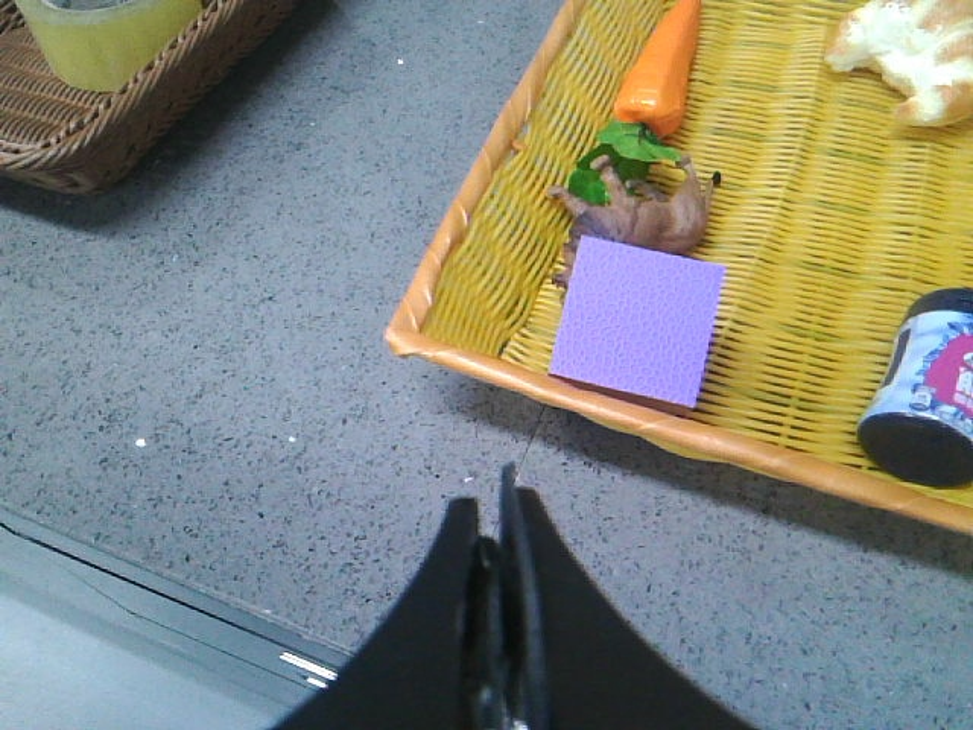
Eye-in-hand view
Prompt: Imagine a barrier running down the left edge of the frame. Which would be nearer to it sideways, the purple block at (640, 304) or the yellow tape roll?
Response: The yellow tape roll.

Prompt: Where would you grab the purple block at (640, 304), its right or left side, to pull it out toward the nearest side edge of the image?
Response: Right.

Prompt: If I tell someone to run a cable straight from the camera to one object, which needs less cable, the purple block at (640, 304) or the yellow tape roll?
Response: The purple block.

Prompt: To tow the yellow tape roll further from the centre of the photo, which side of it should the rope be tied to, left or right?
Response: Left.

